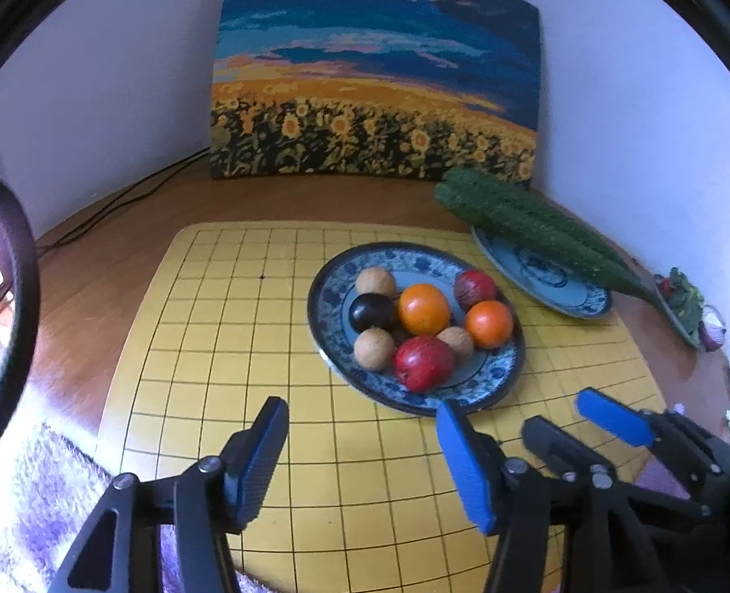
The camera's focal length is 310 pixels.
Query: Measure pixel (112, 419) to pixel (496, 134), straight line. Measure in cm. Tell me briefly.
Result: roughly 54.5 centimetres
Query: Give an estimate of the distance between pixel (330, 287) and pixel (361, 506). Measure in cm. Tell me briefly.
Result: Approximately 13.8 centimetres.
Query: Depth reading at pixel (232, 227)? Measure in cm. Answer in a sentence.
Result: I'd say 26.2 centimetres.
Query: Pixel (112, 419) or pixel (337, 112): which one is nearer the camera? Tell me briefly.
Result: Pixel (112, 419), by the look of it.
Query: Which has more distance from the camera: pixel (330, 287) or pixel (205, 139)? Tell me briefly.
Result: pixel (205, 139)
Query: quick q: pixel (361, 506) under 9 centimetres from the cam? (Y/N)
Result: N
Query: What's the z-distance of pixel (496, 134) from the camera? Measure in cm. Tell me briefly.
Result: Depth: 40.0 centimetres.
